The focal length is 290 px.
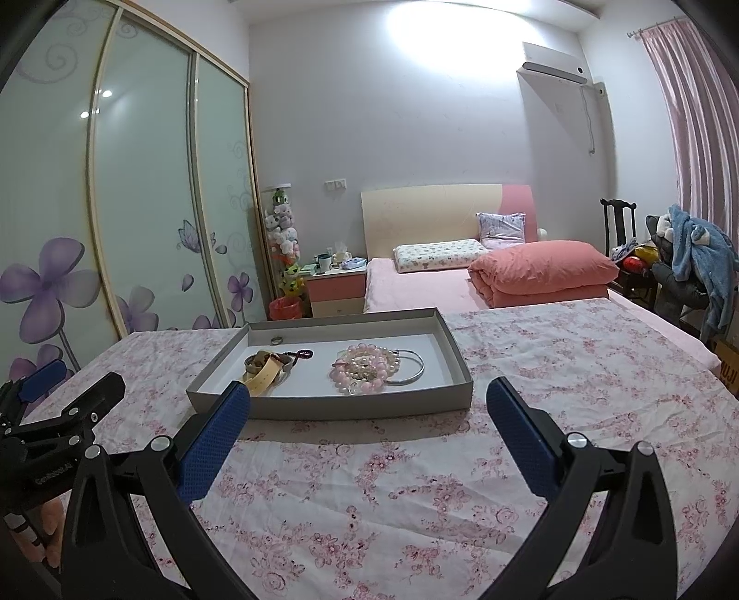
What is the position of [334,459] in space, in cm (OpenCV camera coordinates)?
(-3.1, 14.3, 22.7)

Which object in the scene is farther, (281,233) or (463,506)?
(281,233)

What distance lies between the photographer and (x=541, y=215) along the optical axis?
214.0 centimetres

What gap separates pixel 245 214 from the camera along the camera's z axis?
79.06 inches

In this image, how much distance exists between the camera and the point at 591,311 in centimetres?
42.0

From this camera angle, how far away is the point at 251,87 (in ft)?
6.181

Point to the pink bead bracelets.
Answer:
(365, 369)

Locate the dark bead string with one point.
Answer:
(300,354)

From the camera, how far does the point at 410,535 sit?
0.482ft

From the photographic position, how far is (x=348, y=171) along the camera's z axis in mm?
2133

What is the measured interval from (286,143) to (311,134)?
0.226 metres

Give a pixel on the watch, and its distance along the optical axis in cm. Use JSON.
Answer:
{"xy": [263, 369], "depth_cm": 31.5}

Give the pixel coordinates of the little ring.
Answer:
(276, 340)

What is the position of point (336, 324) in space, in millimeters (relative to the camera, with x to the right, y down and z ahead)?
(-54, 40, 460)

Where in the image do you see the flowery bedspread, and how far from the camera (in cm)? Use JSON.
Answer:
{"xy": [370, 485], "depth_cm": 19.5}

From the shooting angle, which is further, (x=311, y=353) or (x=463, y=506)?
(x=311, y=353)

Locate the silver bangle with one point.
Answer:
[411,367]

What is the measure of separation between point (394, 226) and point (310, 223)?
2.290ft

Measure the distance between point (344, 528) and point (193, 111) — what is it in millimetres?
1975

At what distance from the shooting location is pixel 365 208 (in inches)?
85.59

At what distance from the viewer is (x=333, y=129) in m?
2.022

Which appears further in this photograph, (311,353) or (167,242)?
(167,242)

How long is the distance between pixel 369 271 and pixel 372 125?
121.0 cm
